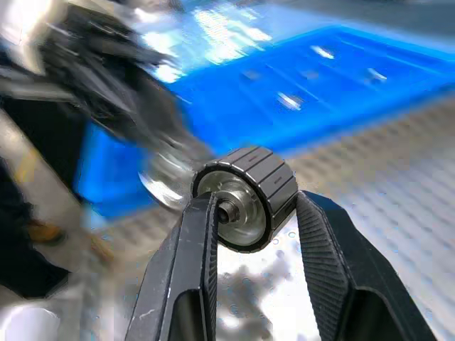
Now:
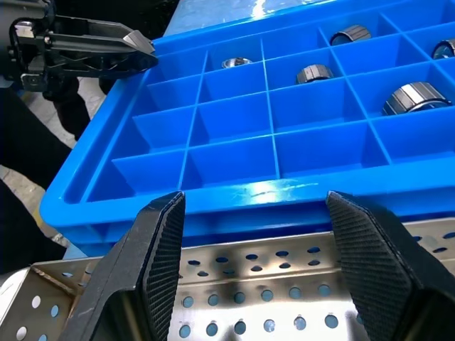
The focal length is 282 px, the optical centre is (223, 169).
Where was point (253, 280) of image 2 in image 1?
hidden
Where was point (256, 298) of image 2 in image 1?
hidden
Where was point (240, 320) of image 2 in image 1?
hidden
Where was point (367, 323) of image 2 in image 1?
on the gripper
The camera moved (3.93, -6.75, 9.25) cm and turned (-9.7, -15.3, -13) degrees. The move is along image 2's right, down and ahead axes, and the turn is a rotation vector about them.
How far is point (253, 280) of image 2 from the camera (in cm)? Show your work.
Same point in image 1: hidden, so can't triangulate
Depth ≈ 15.7 cm
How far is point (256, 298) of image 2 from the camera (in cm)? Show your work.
Same point in image 1: hidden, so can't triangulate
Depth ≈ 15.0 cm
